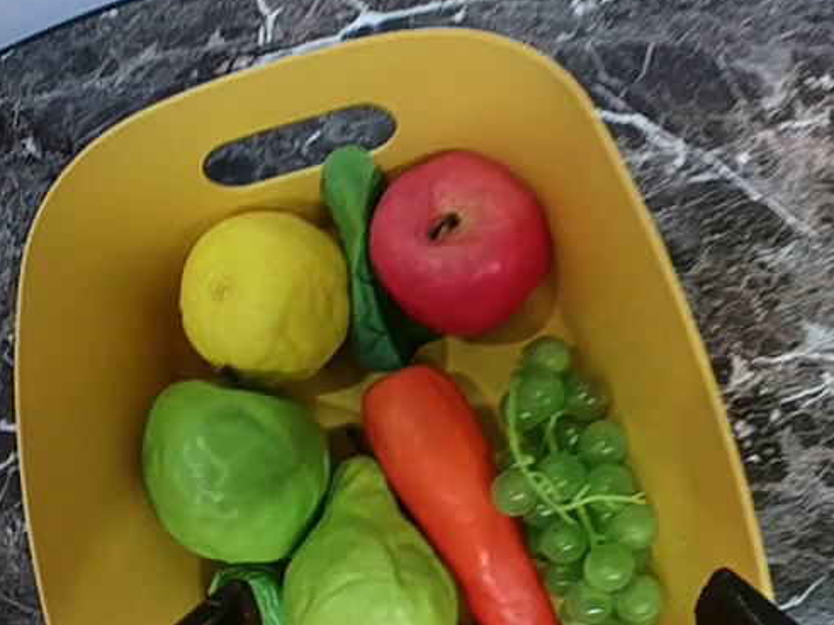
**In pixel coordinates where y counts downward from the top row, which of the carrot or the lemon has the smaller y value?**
The lemon

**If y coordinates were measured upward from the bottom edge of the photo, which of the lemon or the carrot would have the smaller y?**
The carrot

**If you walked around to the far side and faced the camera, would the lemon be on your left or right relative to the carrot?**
Right

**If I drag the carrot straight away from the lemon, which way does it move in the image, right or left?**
Right

